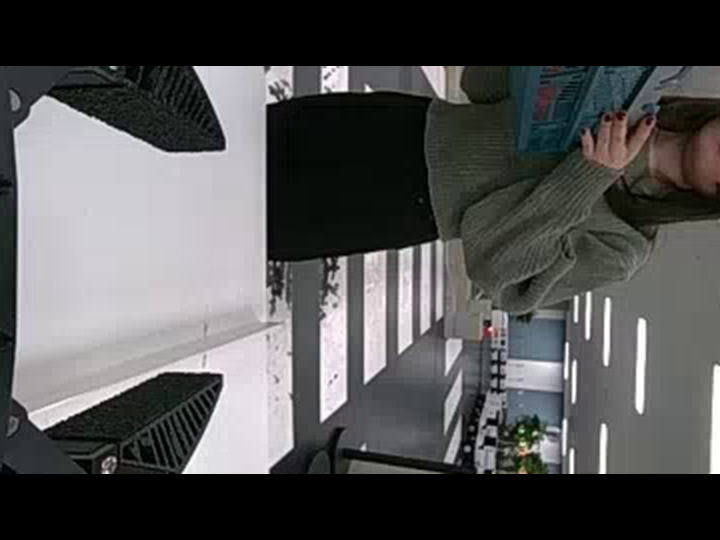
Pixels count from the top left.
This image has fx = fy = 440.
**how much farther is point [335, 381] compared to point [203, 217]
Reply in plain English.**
Looks like 2.24 metres.

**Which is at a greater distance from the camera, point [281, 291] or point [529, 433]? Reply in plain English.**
I think point [529, 433].

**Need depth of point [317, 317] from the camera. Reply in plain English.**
2.53 metres.

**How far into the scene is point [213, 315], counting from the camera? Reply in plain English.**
0.58 metres.

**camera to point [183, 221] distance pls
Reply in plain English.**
It's about 0.53 metres away.

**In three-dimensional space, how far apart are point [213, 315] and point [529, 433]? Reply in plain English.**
It comes to 10.86 metres.

